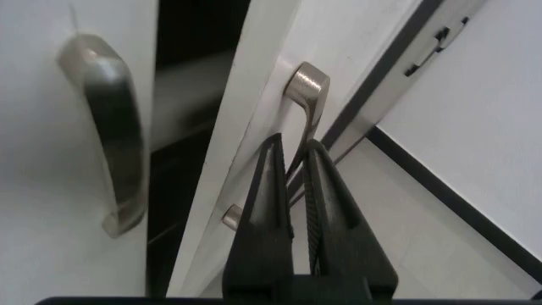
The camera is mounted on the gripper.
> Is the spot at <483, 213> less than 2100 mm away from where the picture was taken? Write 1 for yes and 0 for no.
1
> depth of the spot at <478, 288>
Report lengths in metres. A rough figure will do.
I'd say 0.82 m.
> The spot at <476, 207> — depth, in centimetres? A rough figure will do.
I'd estimate 91 cm.
